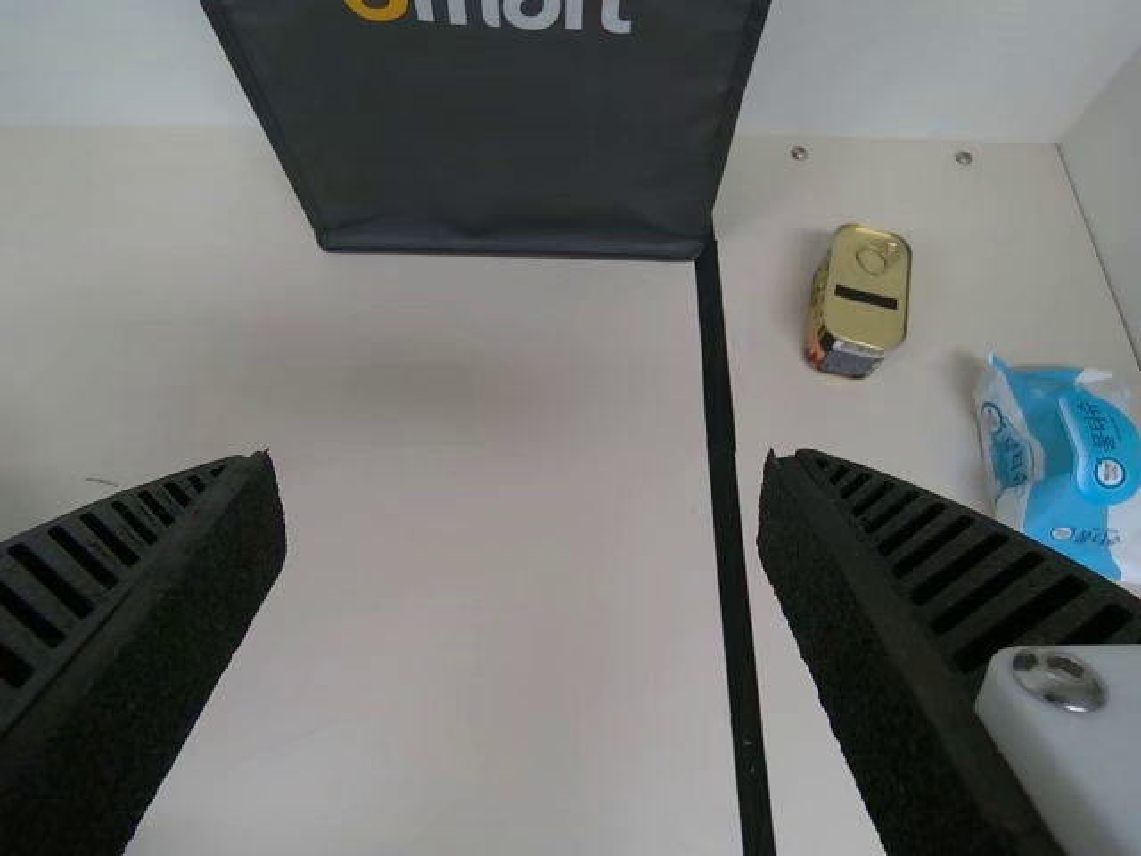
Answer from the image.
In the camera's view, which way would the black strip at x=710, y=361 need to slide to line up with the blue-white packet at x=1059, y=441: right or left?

right

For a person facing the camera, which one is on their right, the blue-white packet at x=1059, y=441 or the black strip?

the black strip

